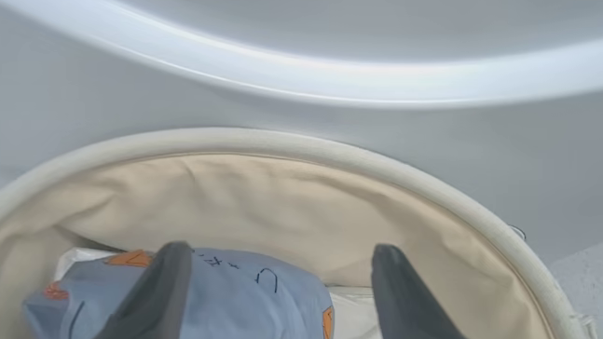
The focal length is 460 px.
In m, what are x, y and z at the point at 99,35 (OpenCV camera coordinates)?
(-0.090, -0.059, 0.208)

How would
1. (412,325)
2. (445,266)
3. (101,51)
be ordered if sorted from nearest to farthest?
(412,325) < (101,51) < (445,266)

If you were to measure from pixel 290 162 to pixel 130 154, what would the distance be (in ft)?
0.278

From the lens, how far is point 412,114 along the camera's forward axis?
9.33 inches

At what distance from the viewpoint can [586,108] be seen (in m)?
0.224

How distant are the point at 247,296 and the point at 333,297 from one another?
0.129 meters

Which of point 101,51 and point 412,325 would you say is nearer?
point 412,325

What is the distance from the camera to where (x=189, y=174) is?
256mm

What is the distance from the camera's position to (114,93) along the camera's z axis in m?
0.237

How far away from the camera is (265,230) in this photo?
30.0 centimetres

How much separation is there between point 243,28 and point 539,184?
20.7 centimetres

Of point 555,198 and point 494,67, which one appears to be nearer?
point 494,67

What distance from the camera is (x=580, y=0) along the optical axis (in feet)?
0.641

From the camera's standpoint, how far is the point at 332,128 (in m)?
0.250

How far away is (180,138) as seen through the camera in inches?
9.55

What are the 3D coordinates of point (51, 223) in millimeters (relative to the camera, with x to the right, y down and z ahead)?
(-126, 27, 229)

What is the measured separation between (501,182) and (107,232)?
24.2 centimetres

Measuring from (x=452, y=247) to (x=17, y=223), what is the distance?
0.235 meters

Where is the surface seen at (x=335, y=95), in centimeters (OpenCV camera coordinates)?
(1.7, -3.6, 23.5)

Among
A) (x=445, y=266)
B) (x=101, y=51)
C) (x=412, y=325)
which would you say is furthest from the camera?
(x=445, y=266)

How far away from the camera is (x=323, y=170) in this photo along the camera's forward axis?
26.4cm

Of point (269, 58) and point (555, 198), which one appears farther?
point (555, 198)

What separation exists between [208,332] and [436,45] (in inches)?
6.64
